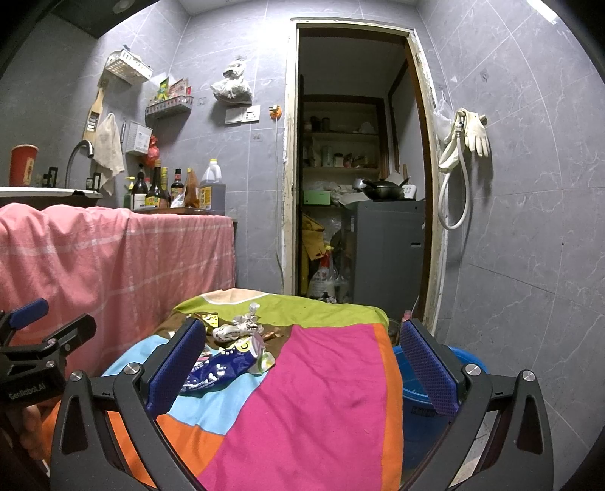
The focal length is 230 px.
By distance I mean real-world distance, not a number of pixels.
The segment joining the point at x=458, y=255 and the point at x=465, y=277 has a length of 4 in.
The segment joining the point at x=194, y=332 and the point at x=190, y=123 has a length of 48 in.
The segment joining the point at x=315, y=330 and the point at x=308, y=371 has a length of 6 in.
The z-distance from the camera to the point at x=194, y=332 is 4 in.
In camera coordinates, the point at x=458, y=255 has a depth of 36 in.
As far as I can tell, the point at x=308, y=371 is 12 in from the camera.
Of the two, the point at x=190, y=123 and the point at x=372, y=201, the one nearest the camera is the point at x=190, y=123.
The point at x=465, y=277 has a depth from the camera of 34 in.
